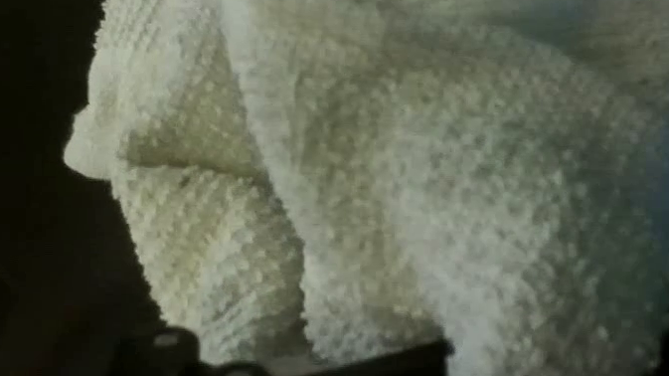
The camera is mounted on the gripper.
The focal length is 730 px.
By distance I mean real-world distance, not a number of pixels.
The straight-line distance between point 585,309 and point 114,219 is 23 centimetres.
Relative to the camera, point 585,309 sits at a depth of 11 centimetres.
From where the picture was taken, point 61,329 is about 36 centimetres away.
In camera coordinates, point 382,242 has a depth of 13 centimetres.
